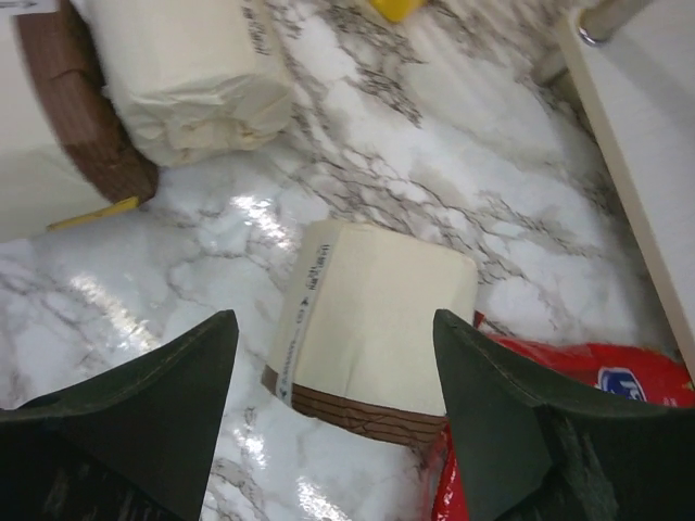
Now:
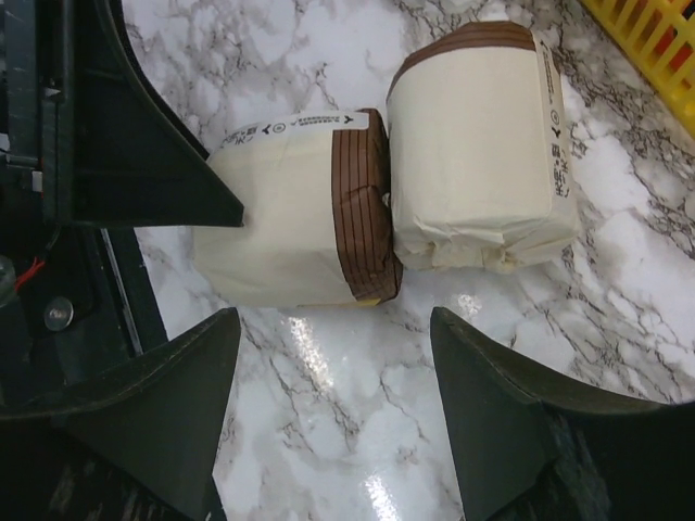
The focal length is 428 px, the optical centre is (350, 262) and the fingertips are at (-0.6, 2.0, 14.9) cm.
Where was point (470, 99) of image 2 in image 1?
out of view
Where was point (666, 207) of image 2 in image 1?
[370, 72]
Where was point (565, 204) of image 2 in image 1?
[269, 61]
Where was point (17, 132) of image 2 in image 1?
out of view
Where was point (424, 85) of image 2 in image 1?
out of view
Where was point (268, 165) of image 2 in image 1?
out of view
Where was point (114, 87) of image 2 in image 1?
out of view
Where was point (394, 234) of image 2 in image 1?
[124, 125]
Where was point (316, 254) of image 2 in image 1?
[37, 154]
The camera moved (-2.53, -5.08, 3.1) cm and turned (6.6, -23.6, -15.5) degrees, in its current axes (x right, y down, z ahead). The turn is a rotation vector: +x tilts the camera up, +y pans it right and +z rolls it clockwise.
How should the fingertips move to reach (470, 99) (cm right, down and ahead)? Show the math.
Same point in image 1: out of view, so can't triangulate
Estimated depth ~ 21.7 cm
Right of the camera ~ 6.2 cm
Down from the camera ~ -8.4 cm
Offset = (right, down, depth) - fingertips = (6.2, -8.4, 21.7) - (-0.6, 2.0, 14.9) = (6.8, -10.4, 6.8) cm
Between the fingers? no
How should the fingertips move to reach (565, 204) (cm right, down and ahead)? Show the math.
Same point in image 1: (269, 61)
Lens distortion: small
Corrected for the turn = (269, 61) rotated by (-6.6, 23.6, 15.5) degrees = (496, 123)
Parallax in y = 123 - 204 = -81 px
Pixels from centre = 123 - 262 = -139 px
Depth = (focal length * move down - pixels from centre * move ahead) / parallax = (428 * (-5.08) - (-139) * 3.1) / (-81) = (-2174.24 - (-430.9)) / (-81) = -1743.34 / (-81) = 21.5 cm
Right of the camera = (x - centre x) * depth / focal length = (565 - 350) * 21.5 / 428 = 10.8 cm
Down from the camera = (y - centre y) * depth / focal length = (204 - 262) * 21.5 / 428 = -2.9 cm
Offset = (right, down, depth) - fingertips = (10.8, -2.9, 21.5) - (-0.6, 2.0, 14.9) = (11.4, -4.9, 6.6) cm
Between the fingers? no
